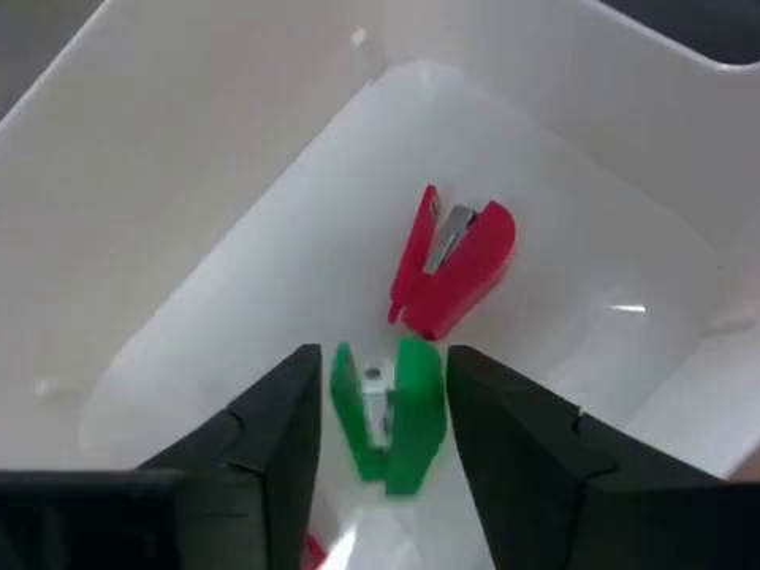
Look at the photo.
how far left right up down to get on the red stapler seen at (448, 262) 1.9 cm to the right / 1.4 cm up.
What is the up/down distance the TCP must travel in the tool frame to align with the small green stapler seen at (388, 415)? 0.4 cm down.
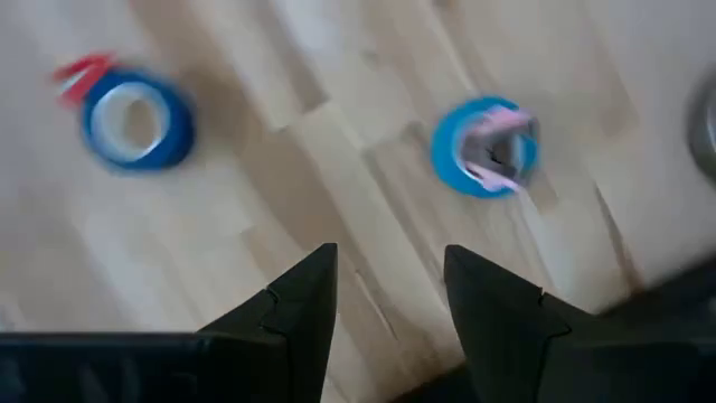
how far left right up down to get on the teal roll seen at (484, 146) 6.7 cm to the right / 1.3 cm up.
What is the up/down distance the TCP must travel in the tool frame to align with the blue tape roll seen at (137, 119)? 2.8 cm up.
